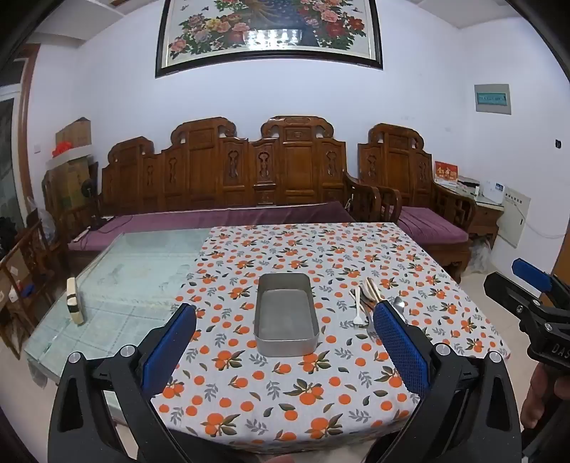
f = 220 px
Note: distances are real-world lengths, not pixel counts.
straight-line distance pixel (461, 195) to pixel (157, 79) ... 250.0 cm.
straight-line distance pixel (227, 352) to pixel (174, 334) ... 35.8 cm.
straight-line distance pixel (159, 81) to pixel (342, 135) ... 155.2 cm.
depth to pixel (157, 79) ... 117.6 cm.
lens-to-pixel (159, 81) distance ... 119.2 cm.
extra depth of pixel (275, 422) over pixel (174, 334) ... 17.5 cm.
